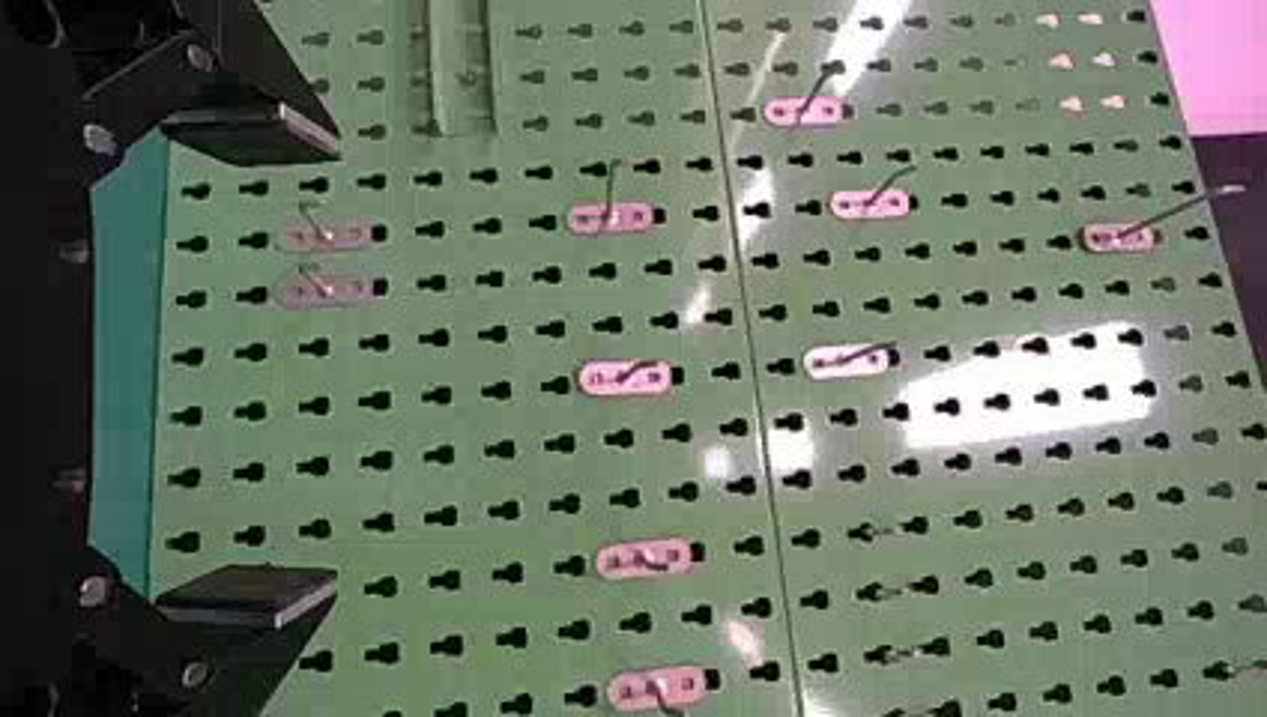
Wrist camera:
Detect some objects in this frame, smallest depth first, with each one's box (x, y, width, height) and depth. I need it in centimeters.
pink pegboard hook: [595, 538, 98, 42]; 55.4 cm
pink pegboard hook: [275, 266, 102, 45]; 57.8 cm
pink pegboard hook: [577, 361, 95, 36]; 57.8 cm
pink pegboard hook: [278, 209, 96, 45]; 58.8 cm
pink pegboard hook: [804, 344, 89, 35]; 61.0 cm
pink pegboard hook: [571, 203, 83, 33]; 61.2 cm
pink pegboard hook: [831, 188, 80, 33]; 63.6 cm
pink pegboard hook: [1082, 224, 80, 30]; 65.6 cm
pink pegboard hook: [765, 96, 84, 32]; 66.0 cm

